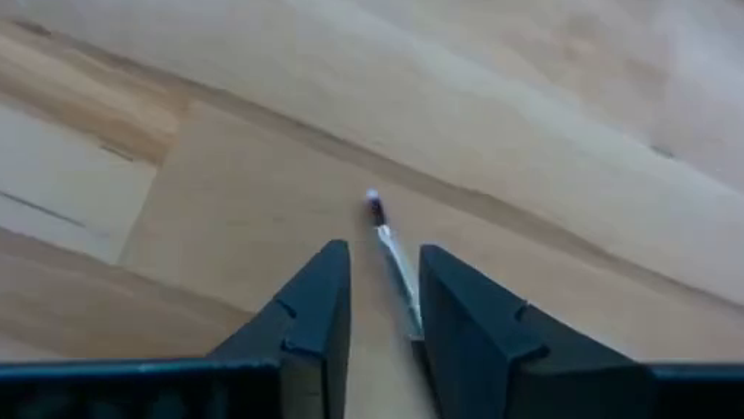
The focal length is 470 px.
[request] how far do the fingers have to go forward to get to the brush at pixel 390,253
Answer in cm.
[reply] 1 centimetre
